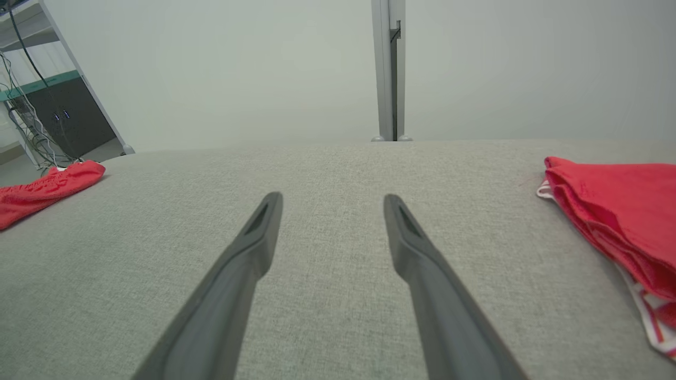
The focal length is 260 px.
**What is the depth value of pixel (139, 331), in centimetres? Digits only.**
17.9

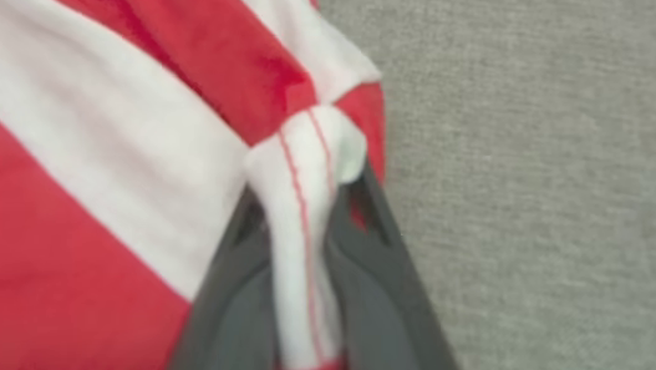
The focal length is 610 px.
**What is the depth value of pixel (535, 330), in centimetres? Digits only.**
11.6

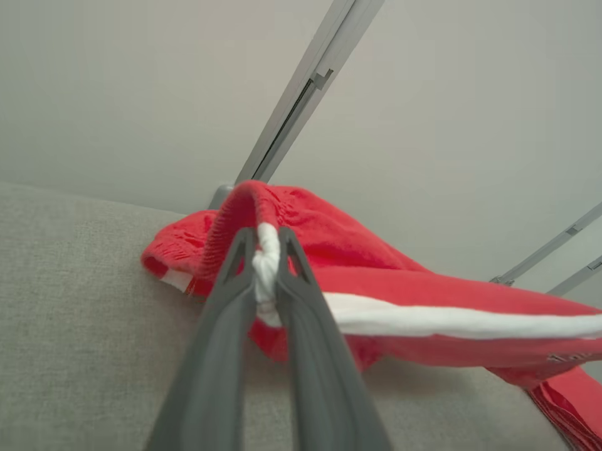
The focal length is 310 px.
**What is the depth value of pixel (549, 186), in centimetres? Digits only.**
88.1

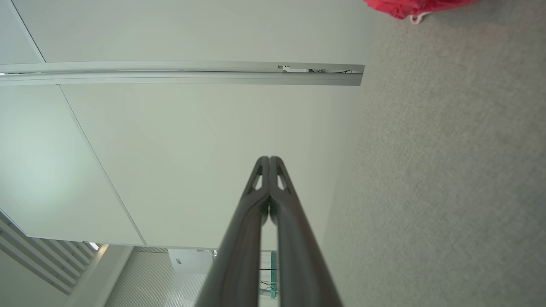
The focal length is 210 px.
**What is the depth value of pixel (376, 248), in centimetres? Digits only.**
26.3

